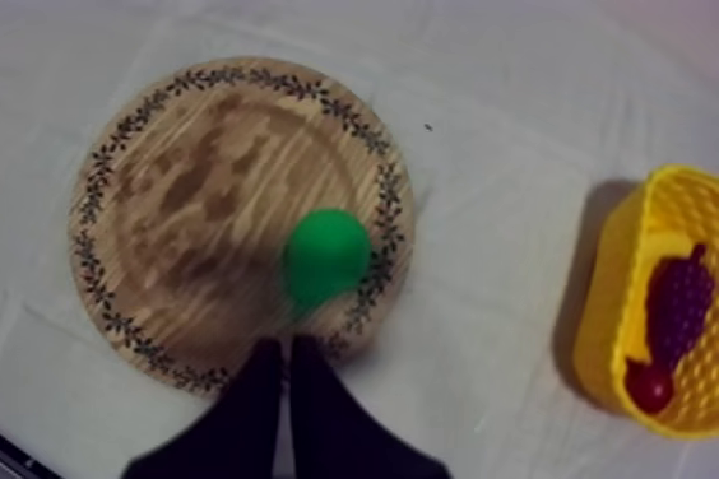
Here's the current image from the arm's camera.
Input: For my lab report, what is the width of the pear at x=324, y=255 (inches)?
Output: 2.8
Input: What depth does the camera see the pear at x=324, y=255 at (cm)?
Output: 35.9
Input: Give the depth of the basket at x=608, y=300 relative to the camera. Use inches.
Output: 12.9
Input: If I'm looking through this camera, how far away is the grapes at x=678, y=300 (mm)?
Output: 357
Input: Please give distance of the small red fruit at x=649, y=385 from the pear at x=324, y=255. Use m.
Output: 0.317
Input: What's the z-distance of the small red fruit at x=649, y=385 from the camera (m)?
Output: 0.351
